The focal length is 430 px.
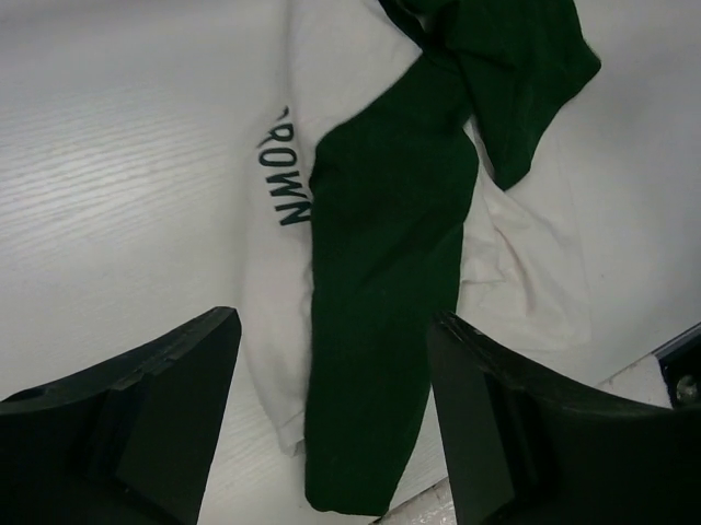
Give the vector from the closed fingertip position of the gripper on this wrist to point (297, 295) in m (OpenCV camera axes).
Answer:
(-0.028, 0.001, 0.143)

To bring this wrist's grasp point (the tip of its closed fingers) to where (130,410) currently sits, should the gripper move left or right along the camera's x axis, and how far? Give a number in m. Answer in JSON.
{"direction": "left", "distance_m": 0.034}

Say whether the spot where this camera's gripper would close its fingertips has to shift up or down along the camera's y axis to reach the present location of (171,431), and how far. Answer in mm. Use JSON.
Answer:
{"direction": "down", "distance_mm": 19}

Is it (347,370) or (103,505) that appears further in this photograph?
(347,370)

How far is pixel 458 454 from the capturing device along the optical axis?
0.110m

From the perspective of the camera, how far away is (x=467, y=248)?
352 millimetres

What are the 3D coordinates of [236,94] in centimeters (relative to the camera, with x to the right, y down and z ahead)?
(-8.0, -12.6, 30.7)

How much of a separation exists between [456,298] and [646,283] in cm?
23.5

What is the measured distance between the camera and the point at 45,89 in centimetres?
27.4

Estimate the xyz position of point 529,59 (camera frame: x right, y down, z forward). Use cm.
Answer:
(14.7, -16.9, 34.0)

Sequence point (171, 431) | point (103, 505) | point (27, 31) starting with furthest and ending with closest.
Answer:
point (27, 31) → point (171, 431) → point (103, 505)

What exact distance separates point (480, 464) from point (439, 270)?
22.4 centimetres

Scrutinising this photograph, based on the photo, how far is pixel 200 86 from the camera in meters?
0.300

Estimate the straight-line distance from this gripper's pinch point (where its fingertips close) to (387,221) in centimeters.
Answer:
15.9

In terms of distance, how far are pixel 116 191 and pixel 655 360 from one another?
0.499m

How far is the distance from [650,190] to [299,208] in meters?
0.357

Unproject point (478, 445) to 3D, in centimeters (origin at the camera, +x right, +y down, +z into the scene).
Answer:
(2.9, 3.9, 9.3)

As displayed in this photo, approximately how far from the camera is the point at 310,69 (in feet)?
0.933

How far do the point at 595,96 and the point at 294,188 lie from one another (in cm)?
31.2

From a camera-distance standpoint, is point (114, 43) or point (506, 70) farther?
point (506, 70)

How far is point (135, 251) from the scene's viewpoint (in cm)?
28.9

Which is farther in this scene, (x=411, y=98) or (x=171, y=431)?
(x=411, y=98)

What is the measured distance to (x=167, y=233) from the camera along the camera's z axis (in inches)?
11.59

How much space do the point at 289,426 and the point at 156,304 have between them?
0.130m

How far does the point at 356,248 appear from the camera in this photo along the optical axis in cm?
29.1

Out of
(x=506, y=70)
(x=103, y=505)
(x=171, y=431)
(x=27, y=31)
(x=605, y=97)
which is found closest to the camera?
(x=103, y=505)

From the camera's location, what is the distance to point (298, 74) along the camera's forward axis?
0.286 metres
